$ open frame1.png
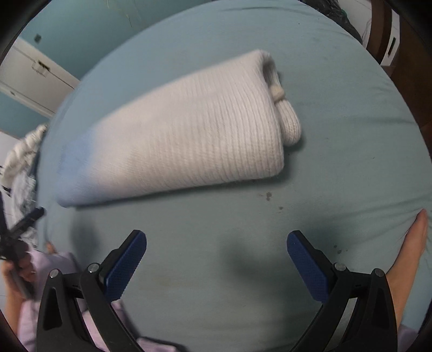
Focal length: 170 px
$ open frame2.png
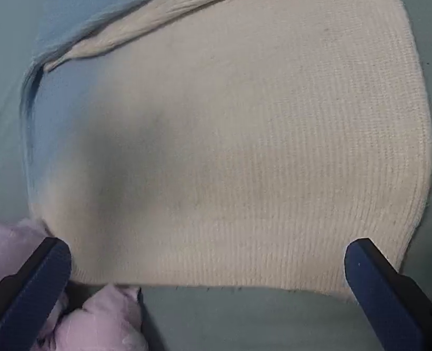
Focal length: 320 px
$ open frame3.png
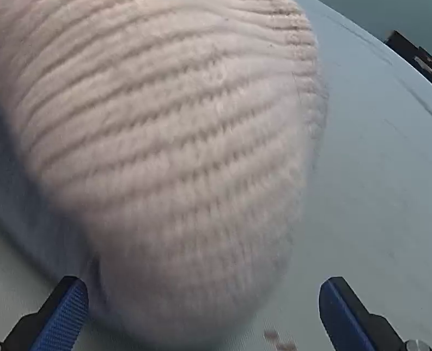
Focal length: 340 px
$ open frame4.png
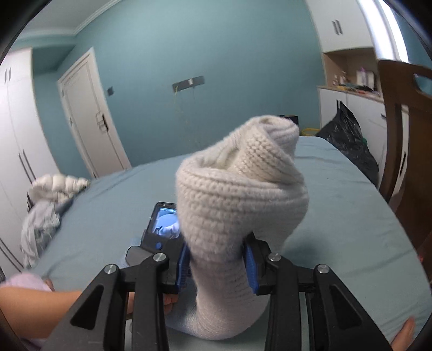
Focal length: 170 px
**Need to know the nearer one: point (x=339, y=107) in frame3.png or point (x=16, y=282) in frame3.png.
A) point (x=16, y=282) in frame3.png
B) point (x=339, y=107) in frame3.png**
A) point (x=16, y=282) in frame3.png

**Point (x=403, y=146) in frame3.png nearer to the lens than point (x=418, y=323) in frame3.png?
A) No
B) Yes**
A) No

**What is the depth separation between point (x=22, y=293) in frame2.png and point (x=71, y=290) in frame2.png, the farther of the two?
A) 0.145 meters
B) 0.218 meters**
B) 0.218 meters

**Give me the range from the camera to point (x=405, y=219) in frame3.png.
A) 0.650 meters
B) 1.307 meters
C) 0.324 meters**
C) 0.324 meters

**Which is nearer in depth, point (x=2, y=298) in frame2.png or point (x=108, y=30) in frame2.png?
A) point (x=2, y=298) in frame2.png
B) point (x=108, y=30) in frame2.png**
A) point (x=2, y=298) in frame2.png

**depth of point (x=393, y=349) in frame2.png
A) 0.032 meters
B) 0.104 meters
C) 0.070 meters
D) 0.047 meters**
C) 0.070 meters

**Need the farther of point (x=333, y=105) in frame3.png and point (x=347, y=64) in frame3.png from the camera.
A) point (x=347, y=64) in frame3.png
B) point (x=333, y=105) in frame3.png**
A) point (x=347, y=64) in frame3.png

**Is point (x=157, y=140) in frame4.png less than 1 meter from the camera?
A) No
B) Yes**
A) No

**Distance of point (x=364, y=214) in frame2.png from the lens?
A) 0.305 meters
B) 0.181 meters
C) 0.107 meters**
B) 0.181 meters

